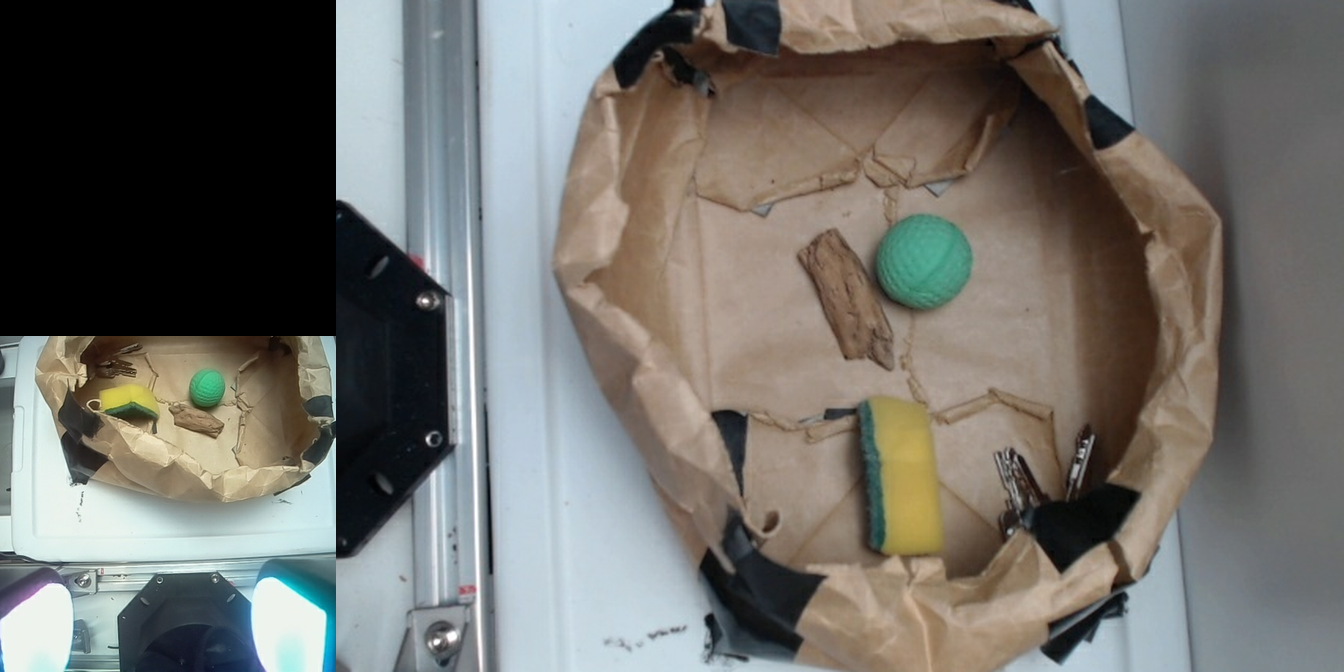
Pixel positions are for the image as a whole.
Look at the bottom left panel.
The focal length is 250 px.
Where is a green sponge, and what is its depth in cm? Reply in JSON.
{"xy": [130, 400], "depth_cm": 26.1}
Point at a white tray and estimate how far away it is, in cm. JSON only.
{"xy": [175, 529], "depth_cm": 29.0}
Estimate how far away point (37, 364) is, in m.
0.21
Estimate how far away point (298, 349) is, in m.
0.20
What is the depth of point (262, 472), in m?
0.18
